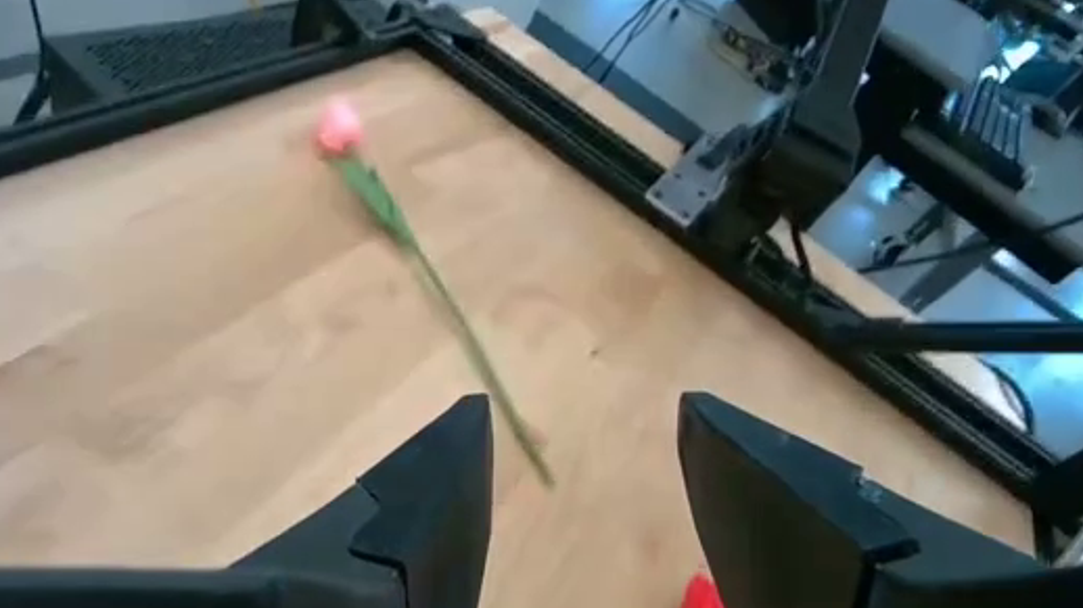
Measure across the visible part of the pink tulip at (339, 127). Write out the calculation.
Physical size ≈ 4.6 cm
Edge pixels: (339, 99), (339, 155)
Apparent size = 155 - 99 = 56 px
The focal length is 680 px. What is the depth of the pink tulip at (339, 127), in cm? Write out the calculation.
Depth = focal length · physical size / apparent size = 680 · 4.6 / 56 = 55.9 cm
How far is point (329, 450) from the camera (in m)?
0.37
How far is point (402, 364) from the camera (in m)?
0.43
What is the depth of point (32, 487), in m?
0.30
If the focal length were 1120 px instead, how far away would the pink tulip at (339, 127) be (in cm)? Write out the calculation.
Depth = focal length · physical size / apparent size = 1120 · 4.6 / 56 = 92.0 cm
